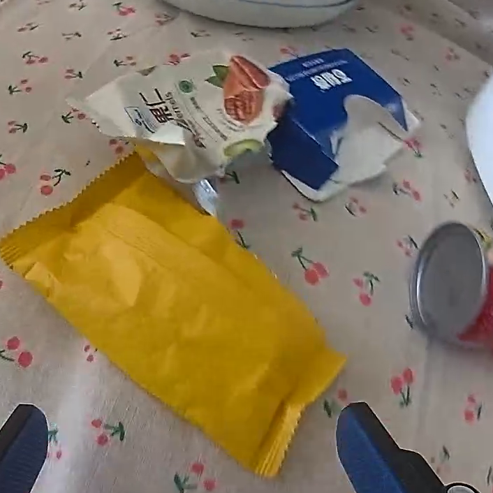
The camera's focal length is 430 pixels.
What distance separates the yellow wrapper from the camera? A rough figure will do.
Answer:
Roughly 15 cm.
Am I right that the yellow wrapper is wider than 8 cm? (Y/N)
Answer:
N
